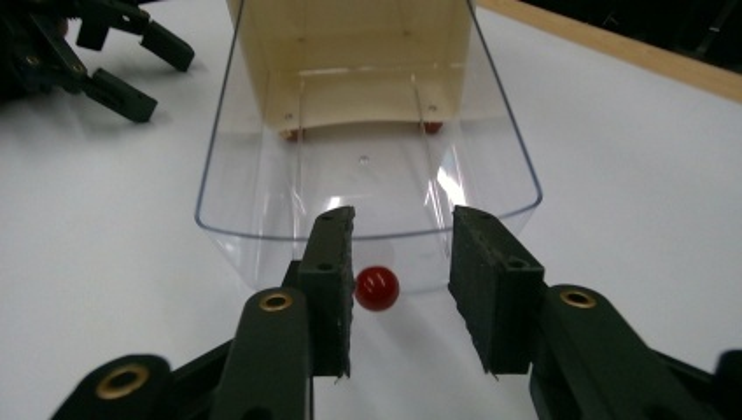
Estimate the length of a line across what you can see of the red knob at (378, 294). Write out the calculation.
Physical size ≈ 1.4 cm
Opposite edges: (378, 266), (378, 310)
Size in the image = 310 - 266 = 44 px
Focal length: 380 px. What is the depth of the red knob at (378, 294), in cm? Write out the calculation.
Distance from the camera = focal length * physical size / size in the image = 380 * 1.4 / 44 = 12.1 cm
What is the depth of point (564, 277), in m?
0.179
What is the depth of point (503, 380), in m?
0.148
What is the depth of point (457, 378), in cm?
14.9
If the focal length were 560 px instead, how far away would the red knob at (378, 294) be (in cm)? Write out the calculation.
Distance from the camera = focal length * physical size / size in the image = 560 * 1.4 / 44 = 17.8 cm
